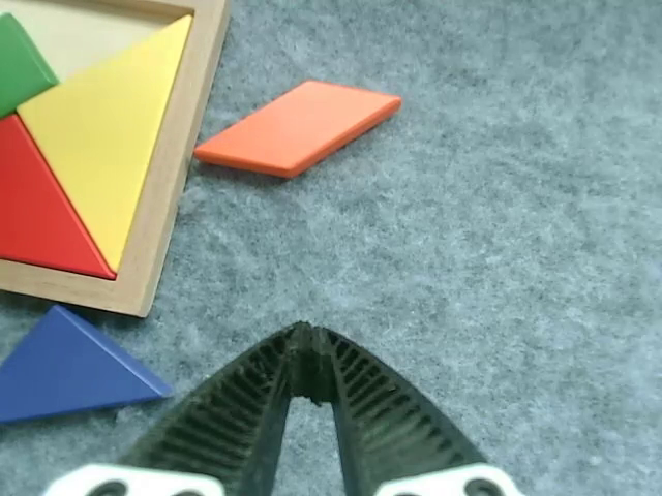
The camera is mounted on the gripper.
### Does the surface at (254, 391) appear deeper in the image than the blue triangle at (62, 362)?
No

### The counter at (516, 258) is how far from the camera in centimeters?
Maybe 16.4 centimetres.

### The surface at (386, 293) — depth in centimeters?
Looks like 16.0 centimetres.

